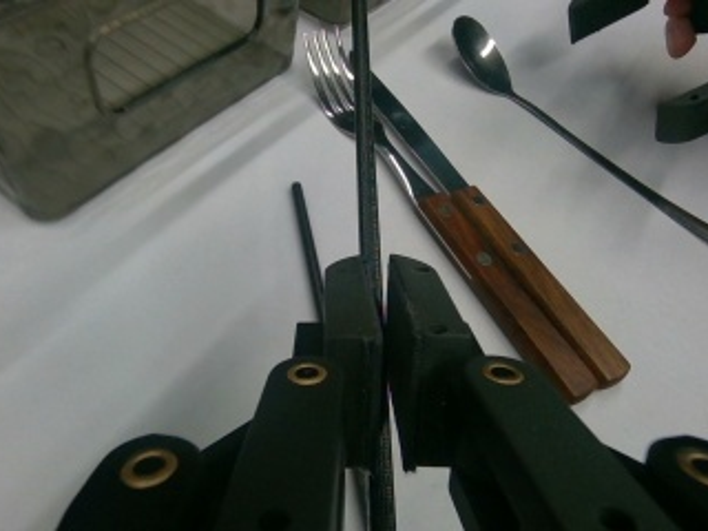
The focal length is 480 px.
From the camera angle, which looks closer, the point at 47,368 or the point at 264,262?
the point at 47,368

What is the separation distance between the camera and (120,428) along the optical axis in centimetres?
14.1

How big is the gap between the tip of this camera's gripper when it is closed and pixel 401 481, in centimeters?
6.9

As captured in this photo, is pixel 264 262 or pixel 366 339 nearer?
pixel 366 339

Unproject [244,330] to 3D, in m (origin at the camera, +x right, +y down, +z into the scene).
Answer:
(-0.038, 0.023, 0.166)

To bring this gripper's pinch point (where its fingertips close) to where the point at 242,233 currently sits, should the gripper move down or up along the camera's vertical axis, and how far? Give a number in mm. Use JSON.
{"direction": "up", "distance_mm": 19}

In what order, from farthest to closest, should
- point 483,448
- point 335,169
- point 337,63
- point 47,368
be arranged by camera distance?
point 337,63 → point 335,169 → point 47,368 → point 483,448

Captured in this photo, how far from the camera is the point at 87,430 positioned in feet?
0.454

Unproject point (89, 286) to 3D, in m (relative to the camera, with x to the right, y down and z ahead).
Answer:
(-0.092, 0.007, 0.162)

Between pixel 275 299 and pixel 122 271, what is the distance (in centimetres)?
5.6

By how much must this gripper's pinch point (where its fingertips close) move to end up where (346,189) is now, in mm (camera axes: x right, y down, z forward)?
(-9, -40, 99)

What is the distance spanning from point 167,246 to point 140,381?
0.171ft

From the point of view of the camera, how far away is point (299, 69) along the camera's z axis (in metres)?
0.248

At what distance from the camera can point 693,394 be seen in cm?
19.2

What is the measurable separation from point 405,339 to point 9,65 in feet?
0.422

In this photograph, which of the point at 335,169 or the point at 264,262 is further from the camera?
the point at 335,169

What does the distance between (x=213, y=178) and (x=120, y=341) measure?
0.078 m

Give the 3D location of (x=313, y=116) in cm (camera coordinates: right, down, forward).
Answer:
(-2.0, -7.3, 23.2)

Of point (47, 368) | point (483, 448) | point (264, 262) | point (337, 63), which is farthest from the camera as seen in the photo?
point (337, 63)

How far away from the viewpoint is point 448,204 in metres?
0.205

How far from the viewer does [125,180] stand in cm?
18.8

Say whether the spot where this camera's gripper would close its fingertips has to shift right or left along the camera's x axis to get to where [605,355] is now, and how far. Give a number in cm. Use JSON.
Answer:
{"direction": "right", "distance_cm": 8.7}

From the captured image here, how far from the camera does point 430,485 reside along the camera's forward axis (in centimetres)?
15.1

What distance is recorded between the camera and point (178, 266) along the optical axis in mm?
173

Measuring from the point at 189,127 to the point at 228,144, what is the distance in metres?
0.018

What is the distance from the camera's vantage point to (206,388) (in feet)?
0.501

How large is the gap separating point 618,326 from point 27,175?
22.9 cm
